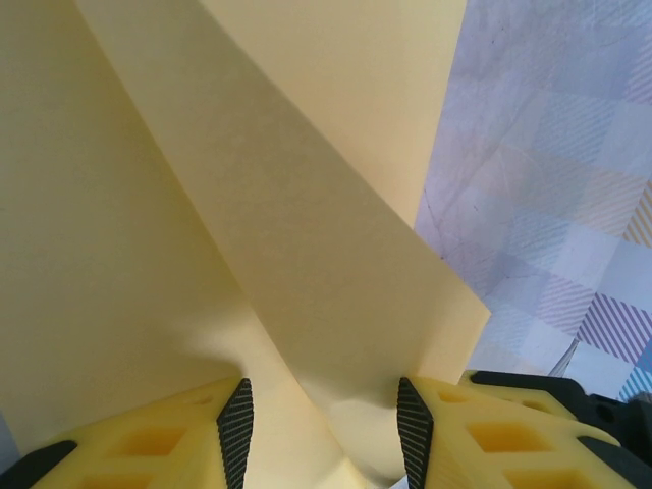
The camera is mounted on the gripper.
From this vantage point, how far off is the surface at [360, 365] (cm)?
10cm
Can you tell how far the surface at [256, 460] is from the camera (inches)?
4in
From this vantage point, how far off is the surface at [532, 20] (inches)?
5in
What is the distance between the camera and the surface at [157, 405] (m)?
0.07m
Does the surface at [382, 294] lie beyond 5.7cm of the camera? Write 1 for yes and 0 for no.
1
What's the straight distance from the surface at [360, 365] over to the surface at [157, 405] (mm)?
47mm
